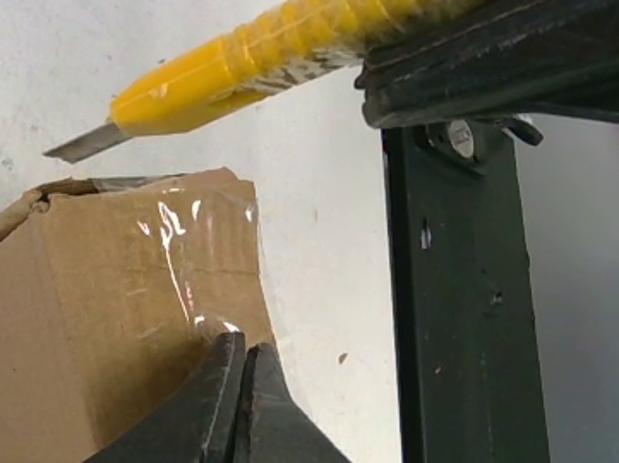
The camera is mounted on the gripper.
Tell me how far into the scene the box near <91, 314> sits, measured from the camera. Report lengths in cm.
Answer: ~13.1 cm
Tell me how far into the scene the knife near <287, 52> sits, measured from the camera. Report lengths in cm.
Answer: ~11.2 cm
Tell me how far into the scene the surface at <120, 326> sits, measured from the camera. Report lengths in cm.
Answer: ~13.5 cm
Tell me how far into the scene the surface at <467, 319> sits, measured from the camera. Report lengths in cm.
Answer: ~40.4 cm
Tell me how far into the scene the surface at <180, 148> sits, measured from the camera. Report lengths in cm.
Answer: ~28.0 cm
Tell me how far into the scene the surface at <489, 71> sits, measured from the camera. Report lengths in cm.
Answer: ~10.0 cm
